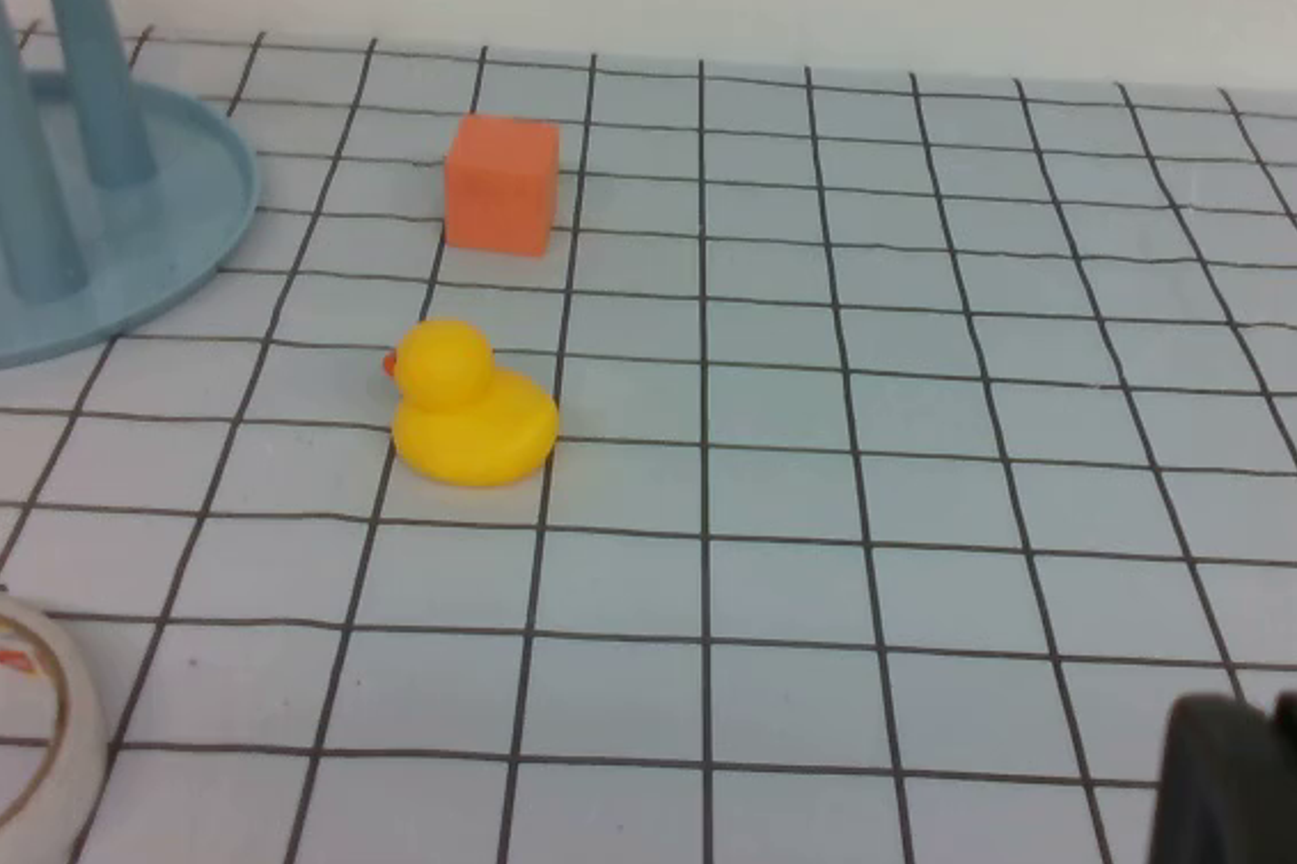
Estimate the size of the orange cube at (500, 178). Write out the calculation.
True size: about 4.8 cm
Edges: (492, 248), (508, 117)
Size in the image = sqrt((508 - 492)^2 + (248 - 117)^2) = 132 px
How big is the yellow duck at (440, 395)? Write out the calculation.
True size: about 5.2 cm
Edges: (394, 352), (525, 473)
Size in the image = sqrt((525 - 394)^2 + (473 - 352)^2) = 178 px
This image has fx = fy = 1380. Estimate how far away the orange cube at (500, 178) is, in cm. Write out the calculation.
Distance from the camera = focal length * true size / size in the image = 1380 * 4.8 / 132 = 50.2 cm
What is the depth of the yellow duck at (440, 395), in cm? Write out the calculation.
Distance from the camera = focal length * true size / size in the image = 1380 * 5.2 / 178 = 40.3 cm
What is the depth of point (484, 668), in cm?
36.3
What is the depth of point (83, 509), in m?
0.393
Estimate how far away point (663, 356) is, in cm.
46.5
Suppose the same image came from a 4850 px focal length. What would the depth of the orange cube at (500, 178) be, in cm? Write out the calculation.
Distance from the camera = focal length * true size / size in the image = 4850 * 4.8 / 132 = 176.4 cm
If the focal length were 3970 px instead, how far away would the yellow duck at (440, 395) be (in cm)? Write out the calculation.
Distance from the camera = focal length * true size / size in the image = 3970 * 5.2 / 178 = 116.0 cm
